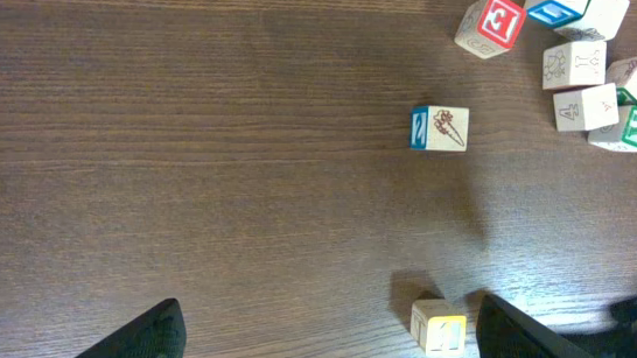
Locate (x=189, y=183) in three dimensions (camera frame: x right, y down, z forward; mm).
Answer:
(-89, 3, 265)

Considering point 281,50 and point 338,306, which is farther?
point 338,306

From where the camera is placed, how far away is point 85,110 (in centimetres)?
25.1

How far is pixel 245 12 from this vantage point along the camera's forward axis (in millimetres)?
260

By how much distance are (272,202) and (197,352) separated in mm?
123

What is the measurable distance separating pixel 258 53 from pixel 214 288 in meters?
0.17

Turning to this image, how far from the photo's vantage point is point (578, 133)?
12.11 inches

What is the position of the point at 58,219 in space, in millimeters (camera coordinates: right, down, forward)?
(-171, 27, 255)

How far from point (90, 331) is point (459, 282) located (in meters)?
0.28

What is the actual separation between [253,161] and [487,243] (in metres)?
0.20

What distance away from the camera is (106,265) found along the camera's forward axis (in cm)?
26.2

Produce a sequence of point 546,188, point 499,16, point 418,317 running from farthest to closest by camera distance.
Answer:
point 546,188, point 418,317, point 499,16

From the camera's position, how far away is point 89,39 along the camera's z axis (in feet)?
0.81

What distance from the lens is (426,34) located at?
0.919 feet

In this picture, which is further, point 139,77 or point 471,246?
point 471,246

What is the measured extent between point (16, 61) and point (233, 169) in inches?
5.81

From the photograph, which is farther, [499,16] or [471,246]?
[471,246]

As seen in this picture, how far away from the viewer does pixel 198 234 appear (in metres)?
0.27

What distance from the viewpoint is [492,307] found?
0.09 meters

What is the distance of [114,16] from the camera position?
0.25m

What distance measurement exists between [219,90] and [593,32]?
0.902ft

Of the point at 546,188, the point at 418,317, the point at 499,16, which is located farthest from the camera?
the point at 546,188

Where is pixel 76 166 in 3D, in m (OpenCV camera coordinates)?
(-0.159, -0.008, 0.254)
